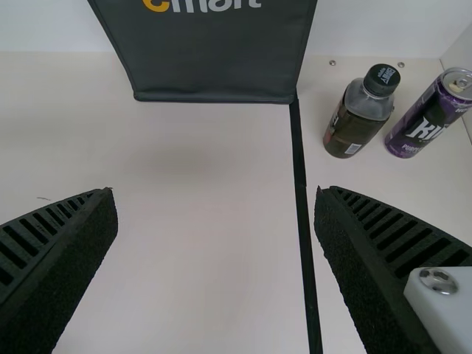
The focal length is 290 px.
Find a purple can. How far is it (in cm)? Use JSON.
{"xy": [446, 99], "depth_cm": 36.8}
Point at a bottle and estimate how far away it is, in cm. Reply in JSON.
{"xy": [364, 108], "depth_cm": 38.2}
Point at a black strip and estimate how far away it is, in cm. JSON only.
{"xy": [313, 328], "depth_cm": 38.5}
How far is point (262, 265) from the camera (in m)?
0.42
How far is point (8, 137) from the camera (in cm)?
50.5
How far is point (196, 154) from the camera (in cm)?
49.5
